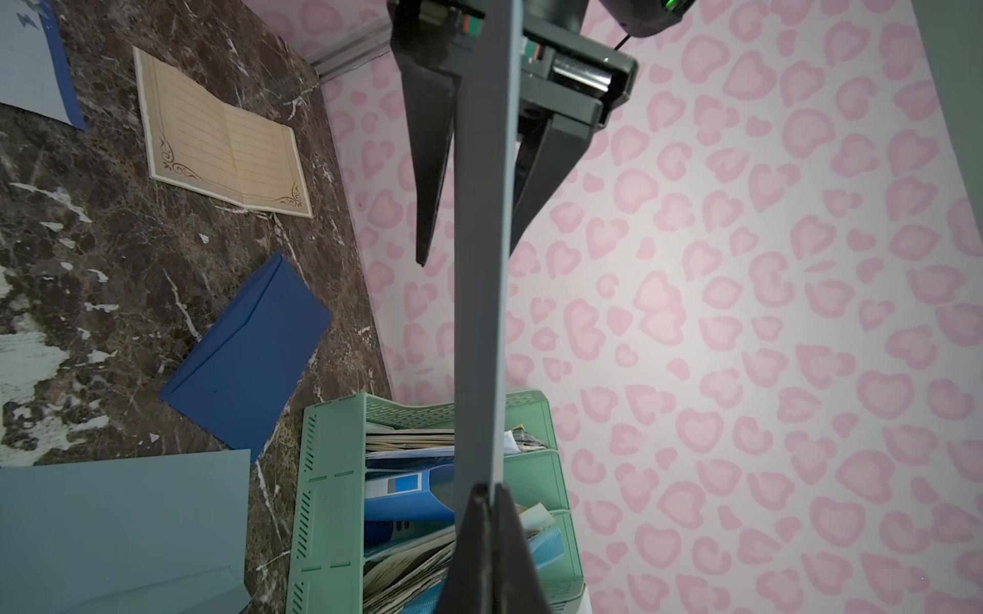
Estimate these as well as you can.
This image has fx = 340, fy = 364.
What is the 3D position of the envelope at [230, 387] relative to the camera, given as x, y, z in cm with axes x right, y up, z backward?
(-26.5, -7.6, -35.4)
